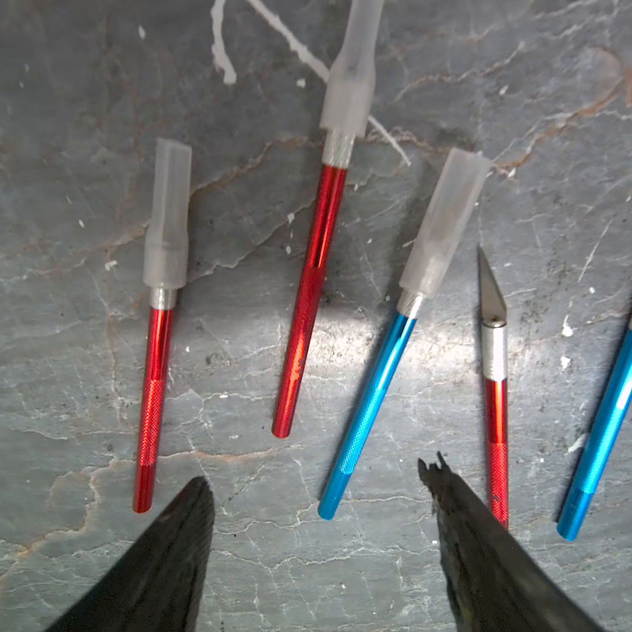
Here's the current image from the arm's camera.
The gripper, to aim squarely at the translucent protective cap @ (457, 196), must move in the image up.
The left-right offset of the translucent protective cap @ (457, 196) with respect to the end effector is 3.7 centimetres to the right.
To be level with the translucent protective cap @ (457, 196), the gripper must still advance 3.9 centimetres.
